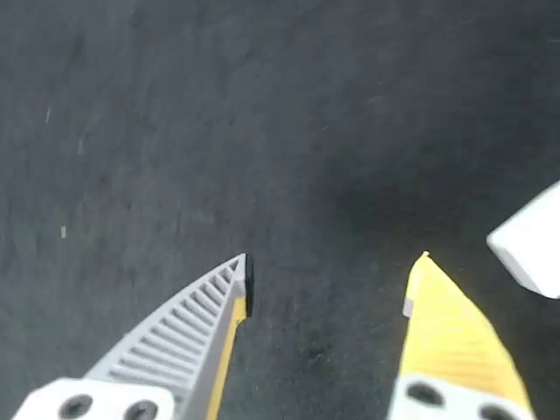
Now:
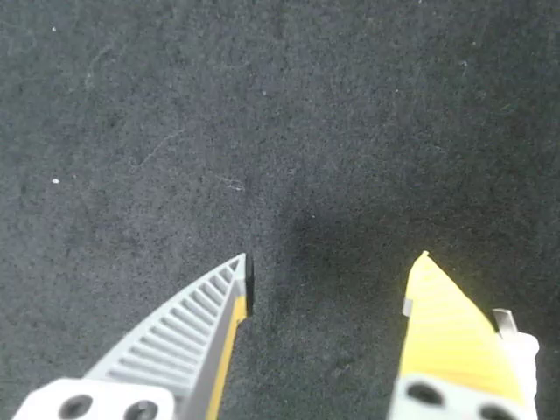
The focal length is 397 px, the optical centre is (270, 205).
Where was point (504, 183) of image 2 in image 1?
[428, 190]
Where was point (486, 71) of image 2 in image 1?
[399, 102]
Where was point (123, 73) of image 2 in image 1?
[107, 141]
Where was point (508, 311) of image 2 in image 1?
hidden
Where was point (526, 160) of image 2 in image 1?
[444, 169]
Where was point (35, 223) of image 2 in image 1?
[50, 269]
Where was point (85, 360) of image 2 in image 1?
hidden
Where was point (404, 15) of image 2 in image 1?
[326, 66]
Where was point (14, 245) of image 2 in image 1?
[35, 289]
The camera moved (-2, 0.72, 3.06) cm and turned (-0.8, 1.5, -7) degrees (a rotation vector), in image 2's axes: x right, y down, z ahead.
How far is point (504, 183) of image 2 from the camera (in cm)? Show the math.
In image 1: (428, 190)
Lens distortion: small
Corrected for the turn = (428, 190) rotated by (0.8, -1.5, 7) degrees = (417, 203)
Disparity in x = 417 - 504 = -87 px
Pixels from centre = 417 - 270 = 147 px
Depth = (focal length × move right - pixels from centre × move ahead) / disparity = (397 × (-2) - 147 × 3.06) / (-87) = (-794 - 449.82) / (-87) = -1243.82 / (-87) = 14.3 cm
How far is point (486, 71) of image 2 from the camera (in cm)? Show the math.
In image 1: (399, 102)
Lens distortion: small
Corrected for the turn = (399, 102) rotated by (0.8, -1.5, 7) degrees = (400, 113)
Disparity in x = 400 - 486 = -86 px
Pixels from centre = 400 - 270 = 130 px
Depth = (focal length × move right - pixels from centre × move ahead) / disparity = (397 × (-2) - 130 × 3.06) / (-86) = (-794 - 397.8) / (-86) = -1191.8 / (-86) = 13.9 cm
